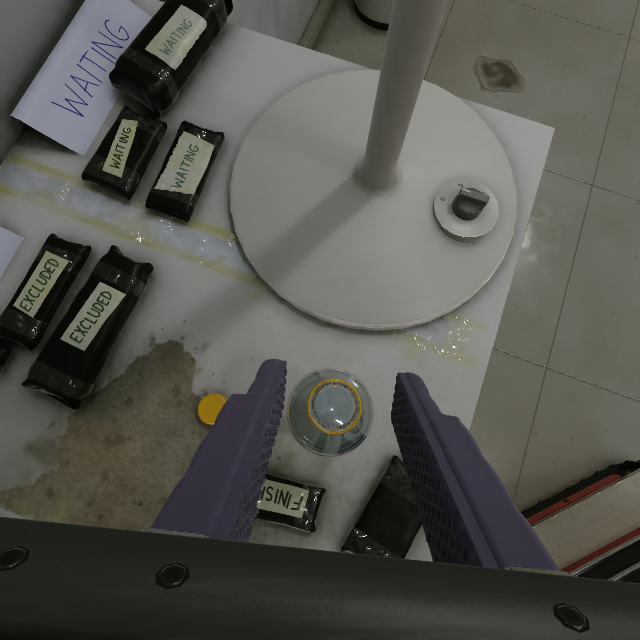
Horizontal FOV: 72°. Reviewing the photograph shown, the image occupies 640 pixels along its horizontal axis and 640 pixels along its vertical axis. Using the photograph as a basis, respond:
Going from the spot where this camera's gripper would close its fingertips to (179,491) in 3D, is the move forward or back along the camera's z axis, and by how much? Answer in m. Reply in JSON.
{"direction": "back", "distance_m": 0.105}

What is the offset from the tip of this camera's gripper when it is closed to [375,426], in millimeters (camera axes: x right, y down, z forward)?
(48, 76, 243)

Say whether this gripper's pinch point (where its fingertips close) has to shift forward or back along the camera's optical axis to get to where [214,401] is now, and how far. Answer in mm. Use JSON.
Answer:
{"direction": "forward", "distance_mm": 234}

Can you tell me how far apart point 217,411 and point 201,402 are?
0.019 meters

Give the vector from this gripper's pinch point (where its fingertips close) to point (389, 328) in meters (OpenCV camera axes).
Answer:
(0.064, -0.024, 0.259)

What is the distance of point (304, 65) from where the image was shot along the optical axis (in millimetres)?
556

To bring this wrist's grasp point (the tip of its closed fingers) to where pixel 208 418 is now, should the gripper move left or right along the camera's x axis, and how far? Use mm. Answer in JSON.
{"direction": "left", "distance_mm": 119}

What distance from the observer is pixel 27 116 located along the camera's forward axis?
1.619 feet

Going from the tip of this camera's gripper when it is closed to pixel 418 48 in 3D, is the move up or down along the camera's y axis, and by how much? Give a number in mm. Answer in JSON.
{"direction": "up", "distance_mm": 217}

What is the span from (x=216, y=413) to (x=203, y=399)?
0.019 m

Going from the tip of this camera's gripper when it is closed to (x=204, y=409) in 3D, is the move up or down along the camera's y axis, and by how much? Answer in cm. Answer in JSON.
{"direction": "down", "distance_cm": 5.6}

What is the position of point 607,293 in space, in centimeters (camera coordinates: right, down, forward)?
(83.7, -7.7, 128.0)

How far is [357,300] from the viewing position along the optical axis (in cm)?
46.1

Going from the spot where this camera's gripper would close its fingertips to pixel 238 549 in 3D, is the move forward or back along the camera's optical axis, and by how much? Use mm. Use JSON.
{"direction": "back", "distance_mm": 135}

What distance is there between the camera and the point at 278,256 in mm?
471

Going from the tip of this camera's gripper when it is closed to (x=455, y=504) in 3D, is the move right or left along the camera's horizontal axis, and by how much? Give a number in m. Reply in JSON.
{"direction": "right", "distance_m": 0.024}

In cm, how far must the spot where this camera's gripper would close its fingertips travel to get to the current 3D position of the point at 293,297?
26.8

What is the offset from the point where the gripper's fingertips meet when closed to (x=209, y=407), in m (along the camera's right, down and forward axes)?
(-0.119, 0.054, 0.232)

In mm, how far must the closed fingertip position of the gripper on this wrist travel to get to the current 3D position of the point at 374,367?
262

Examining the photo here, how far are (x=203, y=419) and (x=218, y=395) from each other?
2.7 centimetres
